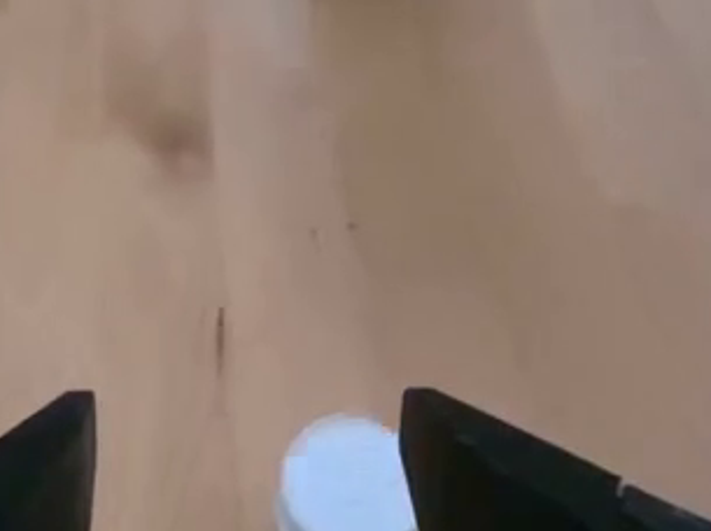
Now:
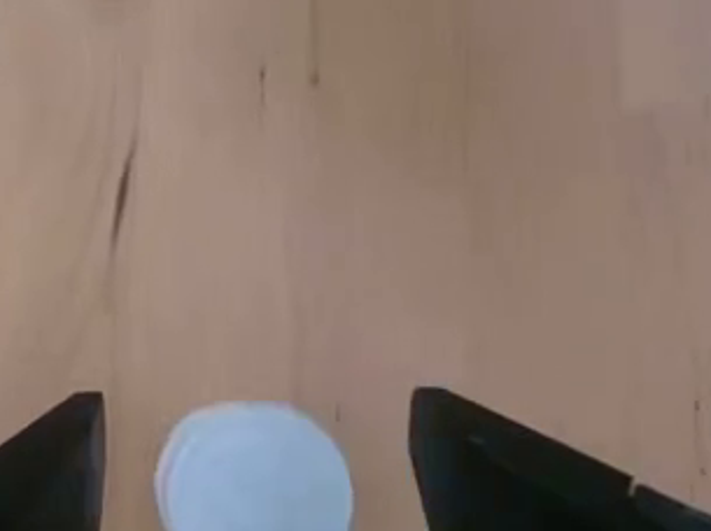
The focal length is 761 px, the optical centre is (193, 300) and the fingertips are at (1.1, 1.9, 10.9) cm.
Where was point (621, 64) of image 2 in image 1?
[593, 175]
